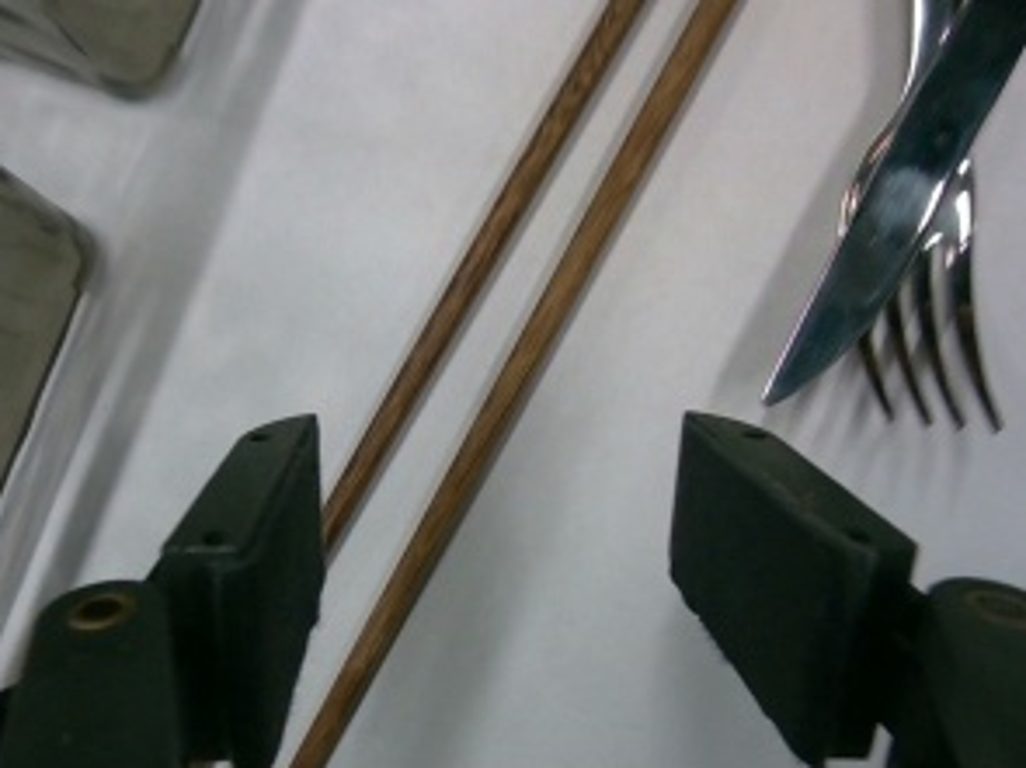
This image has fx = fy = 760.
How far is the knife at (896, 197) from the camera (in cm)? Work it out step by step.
Real span ≈ 1.4 cm
Edge pixels: (867, 182), (932, 216)
Span in the image = sqrt((932 - 867)^2 + (216 - 182)^2) = 73 px
Depth = focal length * real span / span in the image = 760 * 1.4 / 73 = 14.6 cm
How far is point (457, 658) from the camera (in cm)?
14.6
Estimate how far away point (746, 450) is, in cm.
9.2
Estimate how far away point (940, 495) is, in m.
0.139
